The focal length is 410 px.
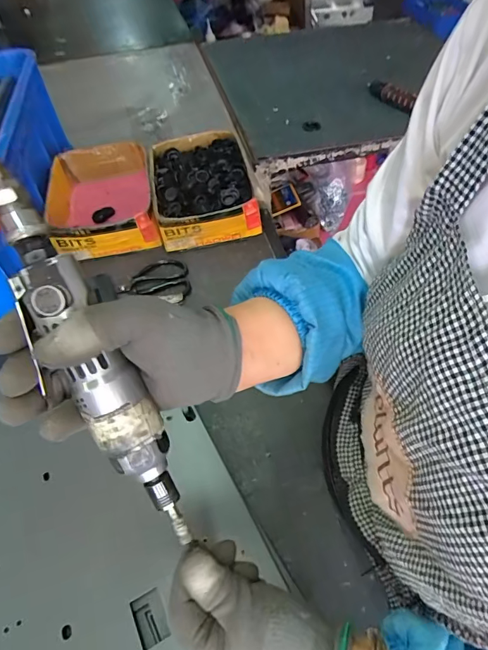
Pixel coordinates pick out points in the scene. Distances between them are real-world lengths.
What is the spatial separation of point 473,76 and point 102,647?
0.494 m

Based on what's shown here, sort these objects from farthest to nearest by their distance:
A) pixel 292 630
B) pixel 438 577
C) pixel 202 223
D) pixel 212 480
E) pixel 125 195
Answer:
pixel 125 195 > pixel 202 223 > pixel 212 480 > pixel 292 630 > pixel 438 577

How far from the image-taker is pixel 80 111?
1184 millimetres

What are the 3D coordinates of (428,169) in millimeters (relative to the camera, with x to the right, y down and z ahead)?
(115, -96, 247)

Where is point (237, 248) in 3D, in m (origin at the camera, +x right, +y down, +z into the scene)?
(-0.010, -0.142, 0.762)

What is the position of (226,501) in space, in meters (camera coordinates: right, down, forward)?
(-0.025, 0.267, 0.620)

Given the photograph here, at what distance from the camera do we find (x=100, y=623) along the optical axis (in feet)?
1.217

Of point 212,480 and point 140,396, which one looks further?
point 212,480

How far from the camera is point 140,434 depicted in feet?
0.874

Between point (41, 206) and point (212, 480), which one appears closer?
point (212, 480)

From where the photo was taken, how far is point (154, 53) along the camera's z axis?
5.363ft

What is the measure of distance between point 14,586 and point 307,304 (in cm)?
37.2

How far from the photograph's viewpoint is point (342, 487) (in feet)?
1.336

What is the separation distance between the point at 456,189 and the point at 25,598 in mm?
476

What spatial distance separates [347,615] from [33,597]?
0.957ft

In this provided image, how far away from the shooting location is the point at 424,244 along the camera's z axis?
24.0cm

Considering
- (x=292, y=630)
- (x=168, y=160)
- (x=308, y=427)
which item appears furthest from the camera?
(x=168, y=160)

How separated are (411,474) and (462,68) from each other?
23.3 centimetres

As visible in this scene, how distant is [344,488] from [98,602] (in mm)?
252

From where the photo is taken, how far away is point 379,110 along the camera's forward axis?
3.494 ft

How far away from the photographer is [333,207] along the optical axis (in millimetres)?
1392

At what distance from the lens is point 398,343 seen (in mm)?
237
